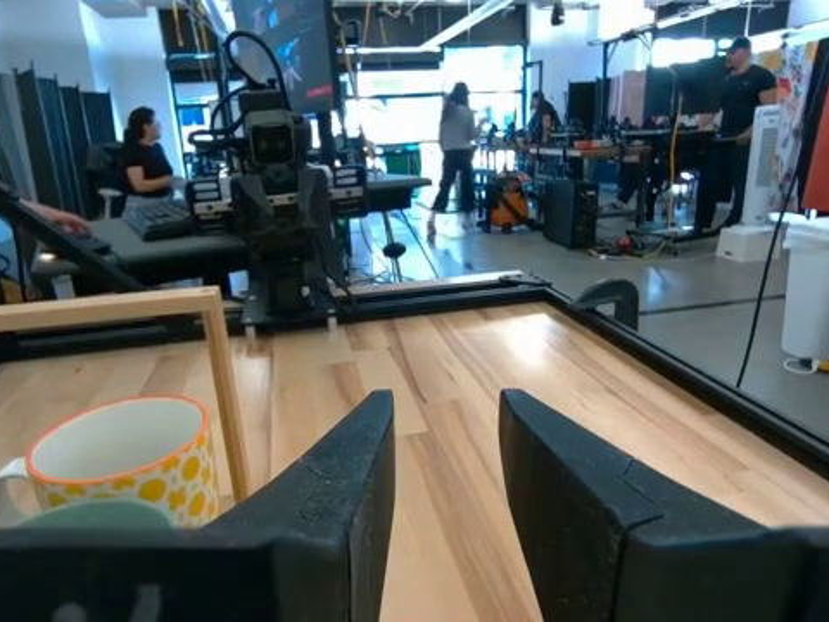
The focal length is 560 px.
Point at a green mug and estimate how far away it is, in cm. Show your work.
Location: (106, 512)
Edges: (38, 514), (166, 514)
Apparent size = 166 − 38 = 128 px
Actual size ≈ 5.2 cm
Distance from the camera = focal length × actual size ÷ apparent size = 560 × 5.2 ÷ 128 = 22.8 cm
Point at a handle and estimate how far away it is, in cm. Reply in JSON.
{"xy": [14, 469], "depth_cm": 28.1}
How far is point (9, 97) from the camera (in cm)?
408.1
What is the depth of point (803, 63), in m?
4.159
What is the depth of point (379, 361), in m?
0.636
